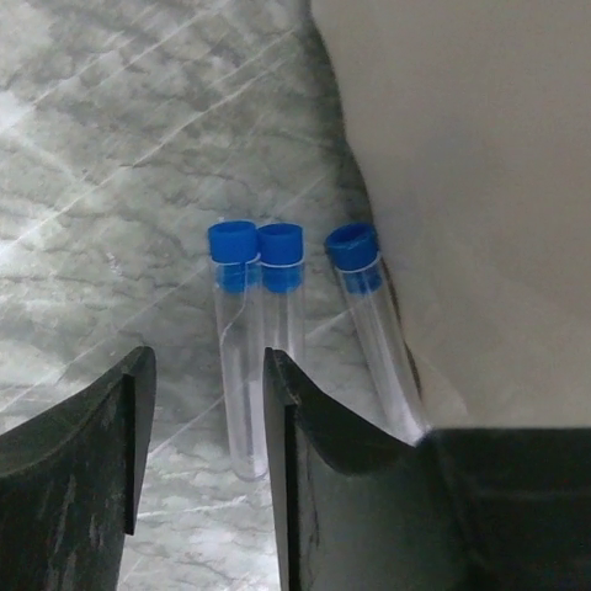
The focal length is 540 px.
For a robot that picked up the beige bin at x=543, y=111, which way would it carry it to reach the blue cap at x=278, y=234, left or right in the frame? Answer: left
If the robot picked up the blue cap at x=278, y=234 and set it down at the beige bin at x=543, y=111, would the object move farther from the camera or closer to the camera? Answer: closer
